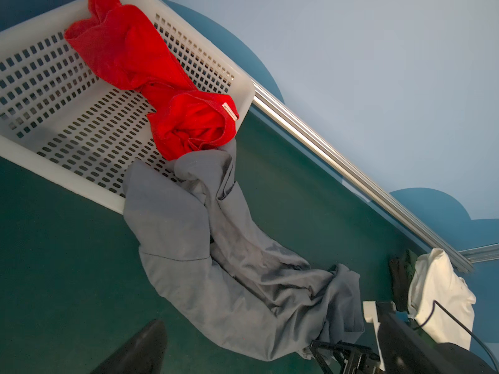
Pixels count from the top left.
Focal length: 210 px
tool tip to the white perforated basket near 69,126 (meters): 0.402
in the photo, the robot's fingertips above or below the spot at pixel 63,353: above
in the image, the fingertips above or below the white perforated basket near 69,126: below
